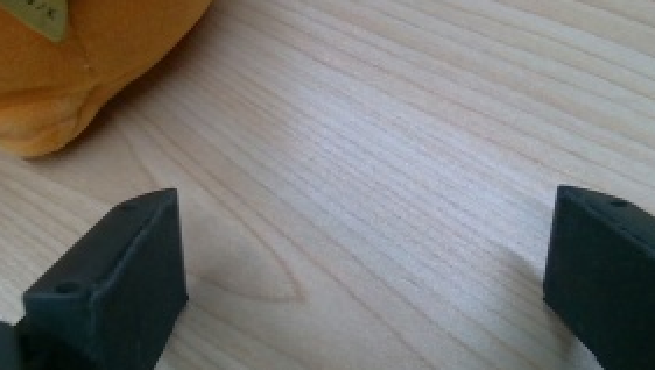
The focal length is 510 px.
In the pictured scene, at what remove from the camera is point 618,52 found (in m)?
0.140

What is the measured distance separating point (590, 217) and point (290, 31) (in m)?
0.095

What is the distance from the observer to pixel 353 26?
14.4cm

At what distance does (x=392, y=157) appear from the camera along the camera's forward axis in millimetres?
122

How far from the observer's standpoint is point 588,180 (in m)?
0.120

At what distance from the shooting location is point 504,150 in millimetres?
124

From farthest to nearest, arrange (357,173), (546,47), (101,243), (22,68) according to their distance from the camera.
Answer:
(546,47), (357,173), (22,68), (101,243)

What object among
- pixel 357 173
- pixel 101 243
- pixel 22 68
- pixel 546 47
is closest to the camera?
pixel 101 243

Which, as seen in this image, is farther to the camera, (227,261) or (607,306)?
(227,261)

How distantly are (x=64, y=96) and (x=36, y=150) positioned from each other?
0.016 m

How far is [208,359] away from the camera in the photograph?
0.099 m

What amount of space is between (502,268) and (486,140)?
33 mm

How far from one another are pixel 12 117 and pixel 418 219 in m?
0.089

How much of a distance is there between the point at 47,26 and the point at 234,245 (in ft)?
0.181

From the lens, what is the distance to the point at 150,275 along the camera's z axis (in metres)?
0.074

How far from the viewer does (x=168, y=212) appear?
3.24 inches

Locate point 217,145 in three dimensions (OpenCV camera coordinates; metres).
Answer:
(-0.027, -0.010, 0.124)

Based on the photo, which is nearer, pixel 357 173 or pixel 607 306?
pixel 607 306

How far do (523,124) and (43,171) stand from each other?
0.386 feet

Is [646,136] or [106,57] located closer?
[106,57]

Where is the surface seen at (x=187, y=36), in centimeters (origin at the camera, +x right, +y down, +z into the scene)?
(-3.9, -4.2, 14.1)

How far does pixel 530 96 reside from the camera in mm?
132

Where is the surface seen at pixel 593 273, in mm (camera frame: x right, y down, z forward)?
(41, 14, 78)
